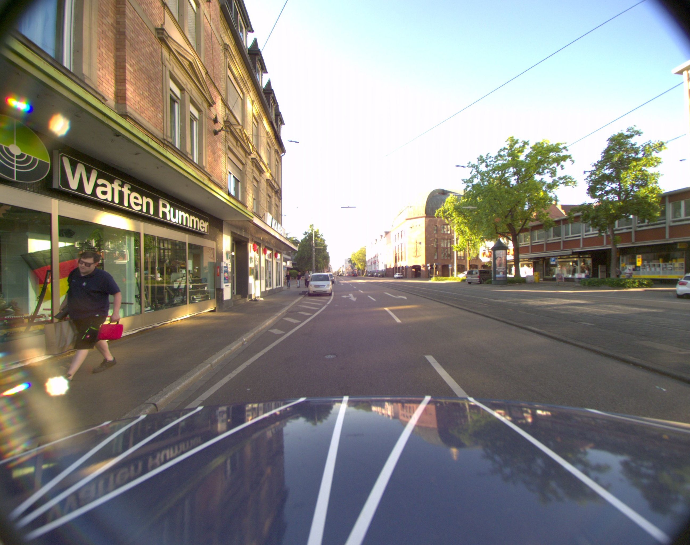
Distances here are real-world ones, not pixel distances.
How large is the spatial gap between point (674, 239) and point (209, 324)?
113 feet

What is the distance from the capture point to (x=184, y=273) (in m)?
8.88

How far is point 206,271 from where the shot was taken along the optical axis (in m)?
9.18

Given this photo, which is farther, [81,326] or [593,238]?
[593,238]

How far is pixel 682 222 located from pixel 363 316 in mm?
30339

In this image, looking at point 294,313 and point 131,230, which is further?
point 294,313

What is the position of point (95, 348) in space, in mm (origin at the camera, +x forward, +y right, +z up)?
(3285, -3397, -994)

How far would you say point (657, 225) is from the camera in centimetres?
2158

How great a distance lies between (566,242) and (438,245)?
34003mm

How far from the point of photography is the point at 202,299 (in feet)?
29.5

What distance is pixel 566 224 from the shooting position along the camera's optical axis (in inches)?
1160

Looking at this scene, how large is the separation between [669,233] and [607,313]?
22.4 m

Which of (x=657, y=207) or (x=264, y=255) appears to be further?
(x=657, y=207)

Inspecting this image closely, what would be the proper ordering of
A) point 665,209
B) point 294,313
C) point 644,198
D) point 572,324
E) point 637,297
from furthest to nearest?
point 665,209
point 644,198
point 637,297
point 294,313
point 572,324

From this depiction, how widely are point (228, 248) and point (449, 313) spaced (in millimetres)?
9539

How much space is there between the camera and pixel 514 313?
8.76 m

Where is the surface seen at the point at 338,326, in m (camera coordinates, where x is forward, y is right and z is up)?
(7.53, -0.26, -1.59)

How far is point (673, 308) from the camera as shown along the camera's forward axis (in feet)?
34.2

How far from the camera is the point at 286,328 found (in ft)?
24.8

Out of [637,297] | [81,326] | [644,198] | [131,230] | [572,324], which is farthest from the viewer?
[644,198]

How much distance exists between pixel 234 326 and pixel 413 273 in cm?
6758

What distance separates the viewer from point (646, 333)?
19.3 ft

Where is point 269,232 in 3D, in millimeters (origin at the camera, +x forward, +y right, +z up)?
(12481, -3958, 2219)
